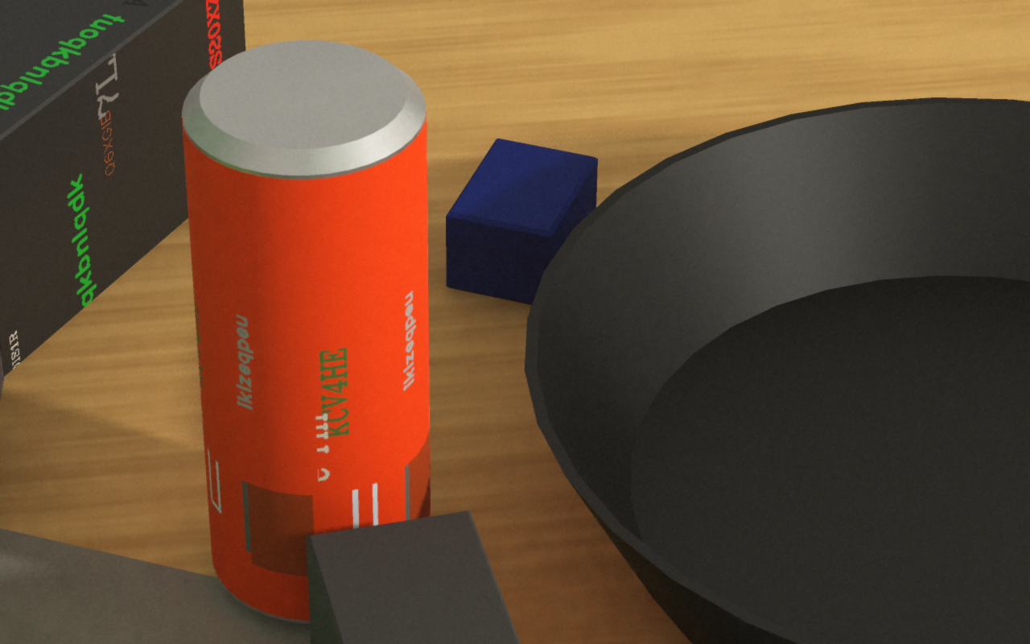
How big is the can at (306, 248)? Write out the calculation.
True size ≈ 11.3 cm
Edge pixels: (302, 40), (313, 534)
Size in pixels = √((313 − 302)² + (534 − 40)²) = 494 px
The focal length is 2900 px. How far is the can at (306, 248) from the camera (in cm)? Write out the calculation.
Depth = focal length × true size ÷ size in pixels = 2900 × 11.3 ÷ 494 = 66.3 cm
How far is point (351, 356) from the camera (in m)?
0.64
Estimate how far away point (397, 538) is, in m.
0.65
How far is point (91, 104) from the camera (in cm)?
76.4
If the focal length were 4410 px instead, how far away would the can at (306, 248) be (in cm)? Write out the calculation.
Depth = focal length × true size ÷ size in pixels = 4410 × 11.3 ÷ 494 = 100.9 cm
